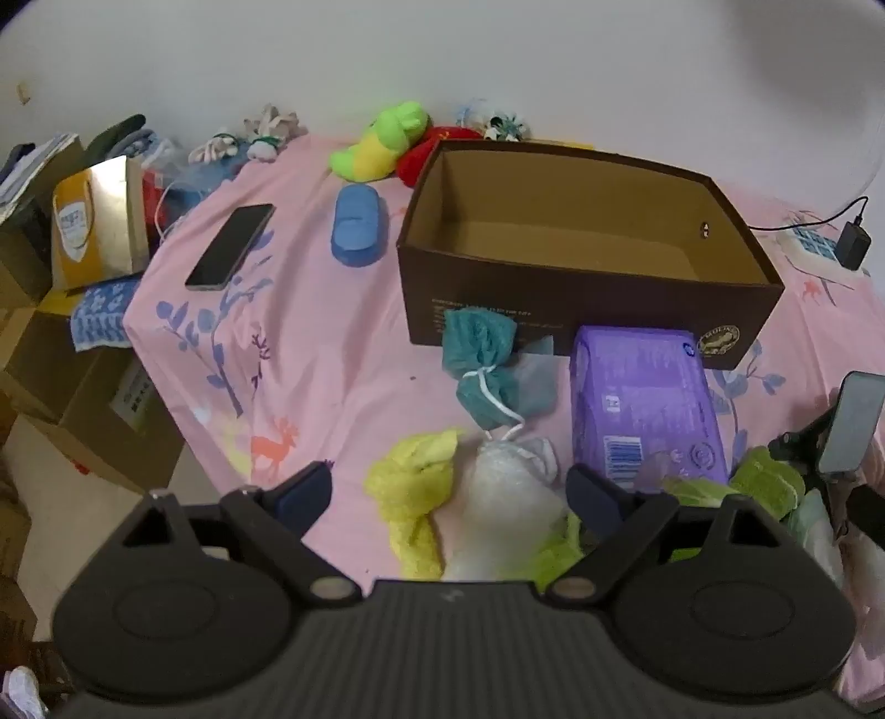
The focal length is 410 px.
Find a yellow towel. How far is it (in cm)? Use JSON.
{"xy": [412, 498], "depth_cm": 24.9}
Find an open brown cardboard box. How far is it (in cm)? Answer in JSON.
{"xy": [581, 287], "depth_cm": 27.8}
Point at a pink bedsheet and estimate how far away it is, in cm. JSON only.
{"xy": [310, 365], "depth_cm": 39.0}
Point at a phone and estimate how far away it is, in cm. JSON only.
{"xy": [229, 245], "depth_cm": 49.5}
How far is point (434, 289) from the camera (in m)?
0.308
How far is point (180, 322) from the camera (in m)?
0.428
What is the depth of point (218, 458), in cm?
52.7
